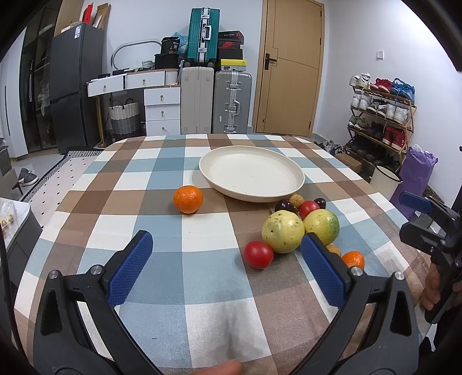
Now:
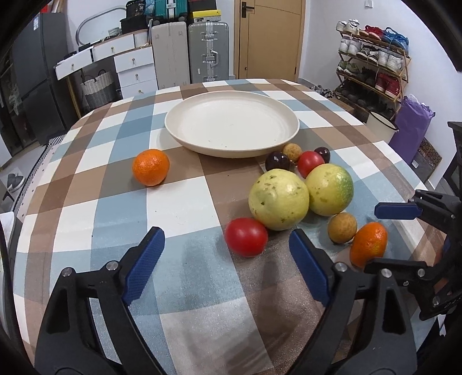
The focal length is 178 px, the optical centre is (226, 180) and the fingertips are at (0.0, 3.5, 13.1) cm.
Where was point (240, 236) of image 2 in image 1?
[254, 253]
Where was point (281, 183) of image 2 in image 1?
[285, 218]
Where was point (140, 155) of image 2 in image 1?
[182, 188]
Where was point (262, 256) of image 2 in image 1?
[267, 271]
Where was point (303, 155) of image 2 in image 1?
[304, 204]
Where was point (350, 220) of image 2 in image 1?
[335, 249]
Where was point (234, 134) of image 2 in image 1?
[252, 183]
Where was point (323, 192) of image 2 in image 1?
[315, 228]
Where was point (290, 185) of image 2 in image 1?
[291, 220]
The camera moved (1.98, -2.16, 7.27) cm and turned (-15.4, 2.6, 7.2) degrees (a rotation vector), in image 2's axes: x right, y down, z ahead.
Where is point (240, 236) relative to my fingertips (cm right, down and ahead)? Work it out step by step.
Match in image 1: (254, 253)
Lens distortion: too large to triangulate
Depth ~ 14.1 cm
Right of the camera ~ 1.2 cm
Down from the camera ~ 4.6 cm
Offset = (right, down, depth) - fingertips = (1.2, 4.6, 14.1) - (0.0, 3.5, 13.1) = (1.2, 1.1, 1.0) cm
Would closing now pinch that exact spot? maybe
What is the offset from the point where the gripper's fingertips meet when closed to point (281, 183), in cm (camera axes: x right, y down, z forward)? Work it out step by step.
Match in image 1: (285, 218)
Lens distortion: too large to triangulate
Depth ~ 14.7 cm
Right of the camera ~ 4.7 cm
Down from the camera ~ 0.2 cm
Offset = (right, down, depth) - fingertips = (4.7, 0.2, 14.7) - (0.0, 3.5, 13.1) = (4.7, -3.3, 1.6) cm
Would closing now pinch that exact spot? no
